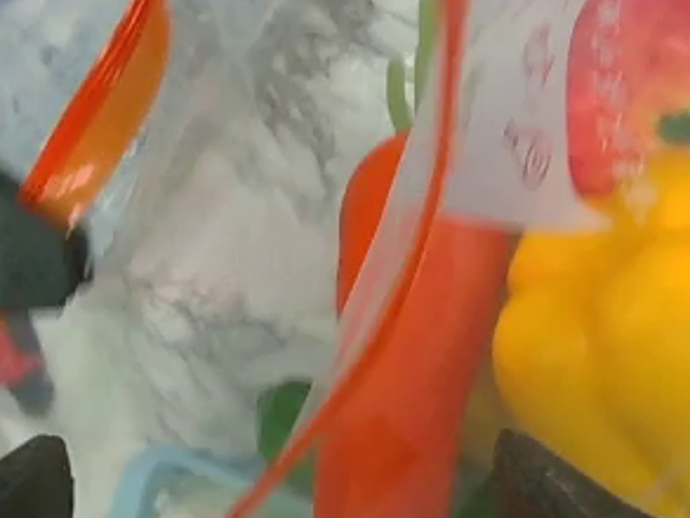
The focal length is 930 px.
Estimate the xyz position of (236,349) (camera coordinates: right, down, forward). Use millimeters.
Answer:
(-47, 39, 398)

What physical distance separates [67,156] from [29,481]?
6.6 cm

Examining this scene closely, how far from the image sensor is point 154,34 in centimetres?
16.5

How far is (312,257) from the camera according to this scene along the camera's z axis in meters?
0.388

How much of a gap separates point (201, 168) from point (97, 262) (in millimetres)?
68

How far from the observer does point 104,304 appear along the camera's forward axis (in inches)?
16.76

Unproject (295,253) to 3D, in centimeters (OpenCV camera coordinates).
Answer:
(-2.1, -0.2, 39.2)

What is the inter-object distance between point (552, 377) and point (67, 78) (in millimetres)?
317

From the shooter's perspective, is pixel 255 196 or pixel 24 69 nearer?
pixel 255 196

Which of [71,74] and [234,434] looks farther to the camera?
[71,74]

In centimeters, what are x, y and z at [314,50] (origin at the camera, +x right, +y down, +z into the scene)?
(-1.3, -8.7, 39.8)

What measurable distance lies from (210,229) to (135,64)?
0.805 ft

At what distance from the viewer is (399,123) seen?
0.379 metres

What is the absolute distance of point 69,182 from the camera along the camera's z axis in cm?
16.8

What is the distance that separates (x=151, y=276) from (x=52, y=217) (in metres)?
0.254

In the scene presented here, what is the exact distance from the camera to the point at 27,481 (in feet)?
0.395

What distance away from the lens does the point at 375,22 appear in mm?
388

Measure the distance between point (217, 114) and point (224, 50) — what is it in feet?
0.089

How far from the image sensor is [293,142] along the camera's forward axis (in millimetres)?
397

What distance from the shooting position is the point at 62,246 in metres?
0.165
